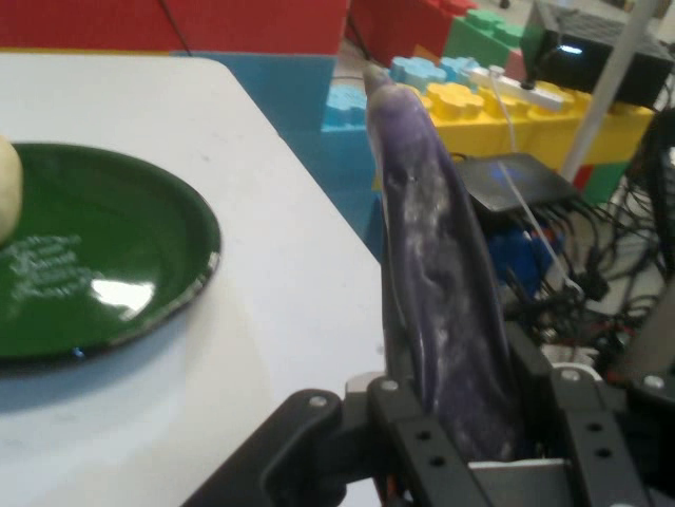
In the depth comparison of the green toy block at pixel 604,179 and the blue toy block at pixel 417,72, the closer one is the blue toy block.
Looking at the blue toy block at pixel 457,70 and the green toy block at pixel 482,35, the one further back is the green toy block.
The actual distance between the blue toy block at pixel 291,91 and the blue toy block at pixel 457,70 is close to 59 centimetres.
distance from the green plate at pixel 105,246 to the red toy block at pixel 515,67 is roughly 172 centimetres
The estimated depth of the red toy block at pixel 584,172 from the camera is 175 centimetres.
